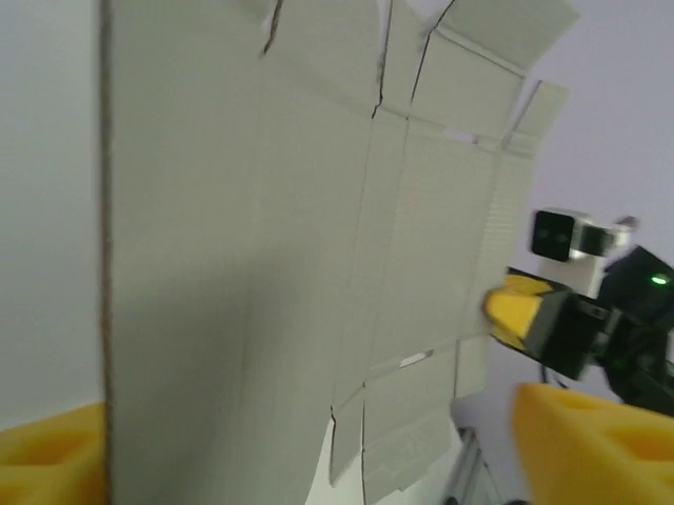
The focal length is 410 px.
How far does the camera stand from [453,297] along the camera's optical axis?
28.7 cm

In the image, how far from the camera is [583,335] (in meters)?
0.310

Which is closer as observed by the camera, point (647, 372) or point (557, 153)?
point (647, 372)

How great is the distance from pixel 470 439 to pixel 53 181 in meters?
0.830

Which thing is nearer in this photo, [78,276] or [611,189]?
[78,276]

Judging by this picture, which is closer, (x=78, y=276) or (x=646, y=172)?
(x=78, y=276)

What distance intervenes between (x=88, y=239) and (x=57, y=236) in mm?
22

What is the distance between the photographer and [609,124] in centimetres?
67.4

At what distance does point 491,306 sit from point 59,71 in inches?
15.36

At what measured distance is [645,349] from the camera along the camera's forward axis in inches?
13.62

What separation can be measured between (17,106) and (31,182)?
6.1cm

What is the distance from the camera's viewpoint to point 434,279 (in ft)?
0.887

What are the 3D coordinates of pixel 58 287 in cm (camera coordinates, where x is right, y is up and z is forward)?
(-18.1, -2.3, 26.9)

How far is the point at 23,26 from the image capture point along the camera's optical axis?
0.322 meters

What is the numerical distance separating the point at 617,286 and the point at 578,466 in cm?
34.4

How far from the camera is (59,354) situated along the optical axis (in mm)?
254

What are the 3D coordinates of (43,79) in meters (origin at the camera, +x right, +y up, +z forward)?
(-0.226, 0.135, 0.319)

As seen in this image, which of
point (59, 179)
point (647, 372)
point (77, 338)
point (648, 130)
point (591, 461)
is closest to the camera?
point (591, 461)

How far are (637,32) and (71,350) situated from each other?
86.1cm

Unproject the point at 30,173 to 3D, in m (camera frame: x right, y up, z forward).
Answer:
(-0.209, 0.055, 0.281)

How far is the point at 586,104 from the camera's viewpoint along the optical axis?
685mm

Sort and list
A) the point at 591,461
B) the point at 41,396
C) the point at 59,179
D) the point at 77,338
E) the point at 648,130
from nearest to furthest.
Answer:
1. the point at 591,461
2. the point at 41,396
3. the point at 77,338
4. the point at 59,179
5. the point at 648,130

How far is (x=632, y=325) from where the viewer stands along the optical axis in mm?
351
